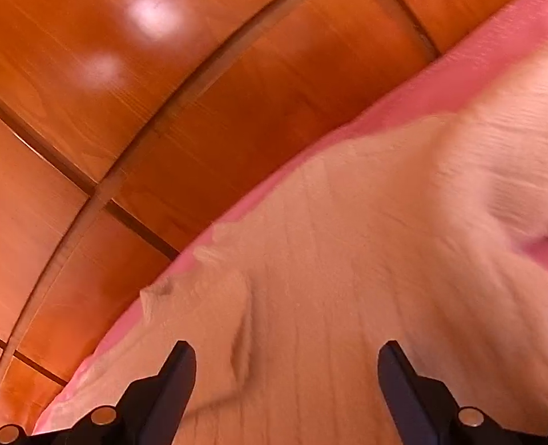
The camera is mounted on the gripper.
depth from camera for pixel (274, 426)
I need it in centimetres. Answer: 13.1
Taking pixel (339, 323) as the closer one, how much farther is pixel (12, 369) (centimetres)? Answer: 32.4
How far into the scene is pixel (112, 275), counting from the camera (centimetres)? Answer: 41.2
